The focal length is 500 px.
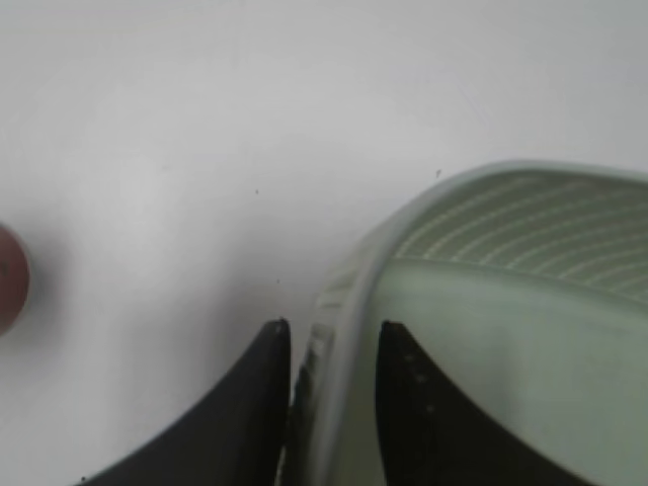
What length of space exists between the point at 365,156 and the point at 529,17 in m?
0.117

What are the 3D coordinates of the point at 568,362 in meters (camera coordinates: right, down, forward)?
(0.094, 0.052, 0.195)

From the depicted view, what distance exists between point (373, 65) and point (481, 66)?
2.27 inches

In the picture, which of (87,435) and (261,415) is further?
(87,435)

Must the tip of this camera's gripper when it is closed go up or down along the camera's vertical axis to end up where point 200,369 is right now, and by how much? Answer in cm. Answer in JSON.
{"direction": "down", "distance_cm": 3.1}

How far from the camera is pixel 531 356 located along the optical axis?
19.2 centimetres

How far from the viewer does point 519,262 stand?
20.0cm

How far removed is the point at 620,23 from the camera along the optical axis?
273mm

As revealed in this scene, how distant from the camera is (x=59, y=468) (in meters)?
0.212

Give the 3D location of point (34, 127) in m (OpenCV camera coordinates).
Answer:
(-0.127, -0.044, 0.218)

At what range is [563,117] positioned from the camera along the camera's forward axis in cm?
26.4

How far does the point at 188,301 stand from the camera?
0.740ft

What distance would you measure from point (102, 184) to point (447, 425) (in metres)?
0.194

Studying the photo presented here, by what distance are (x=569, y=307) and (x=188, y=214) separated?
16.7cm

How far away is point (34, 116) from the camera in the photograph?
219 mm

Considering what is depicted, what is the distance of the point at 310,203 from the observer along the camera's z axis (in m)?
0.238

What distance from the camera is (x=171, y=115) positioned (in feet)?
0.752

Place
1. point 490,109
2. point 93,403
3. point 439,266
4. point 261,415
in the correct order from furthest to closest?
point 490,109 > point 93,403 > point 439,266 > point 261,415

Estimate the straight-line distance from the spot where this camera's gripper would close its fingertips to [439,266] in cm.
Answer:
8.5

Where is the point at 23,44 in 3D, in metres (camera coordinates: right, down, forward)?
(-0.133, -0.081, 0.220)

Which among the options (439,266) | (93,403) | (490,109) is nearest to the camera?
(439,266)

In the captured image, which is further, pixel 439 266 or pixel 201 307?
pixel 201 307

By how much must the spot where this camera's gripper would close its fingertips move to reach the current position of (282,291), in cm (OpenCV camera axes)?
(-2.3, -0.3, 11.3)

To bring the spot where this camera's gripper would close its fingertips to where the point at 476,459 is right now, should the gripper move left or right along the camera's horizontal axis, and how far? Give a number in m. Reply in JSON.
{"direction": "right", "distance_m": 0.018}

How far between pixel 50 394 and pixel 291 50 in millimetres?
188

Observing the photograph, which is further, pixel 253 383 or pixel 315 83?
pixel 315 83

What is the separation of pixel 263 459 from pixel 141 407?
6.24 inches
